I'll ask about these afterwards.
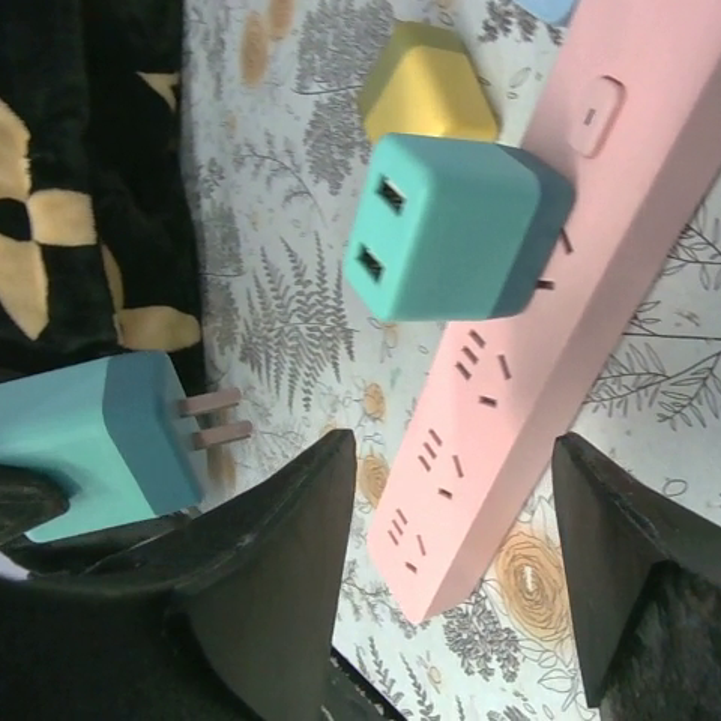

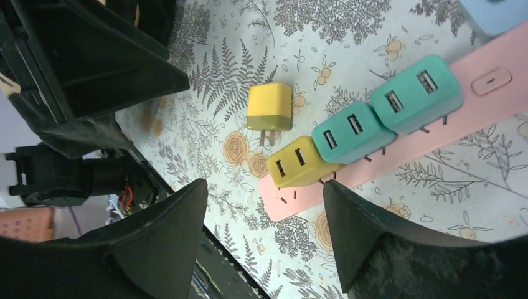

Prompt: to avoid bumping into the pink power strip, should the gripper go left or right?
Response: left

